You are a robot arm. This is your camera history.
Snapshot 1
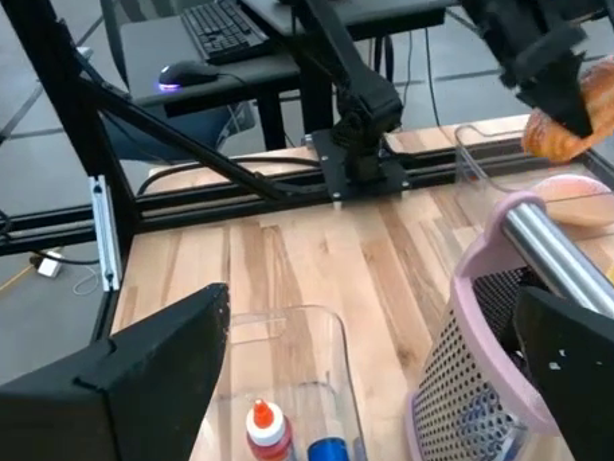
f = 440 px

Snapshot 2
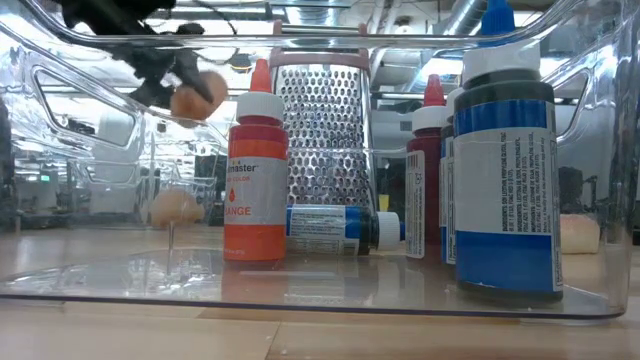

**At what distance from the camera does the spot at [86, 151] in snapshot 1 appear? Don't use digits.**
Twenty-three inches

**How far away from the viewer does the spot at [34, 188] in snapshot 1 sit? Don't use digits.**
Ninety-six inches

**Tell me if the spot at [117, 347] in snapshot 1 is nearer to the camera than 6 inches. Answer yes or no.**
Yes

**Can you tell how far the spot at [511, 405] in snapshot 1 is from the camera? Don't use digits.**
Nine inches

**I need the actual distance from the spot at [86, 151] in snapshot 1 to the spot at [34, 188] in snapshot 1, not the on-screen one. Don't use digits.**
Eighty-eight inches

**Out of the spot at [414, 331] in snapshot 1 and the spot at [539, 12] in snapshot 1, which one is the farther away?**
The spot at [414, 331] in snapshot 1

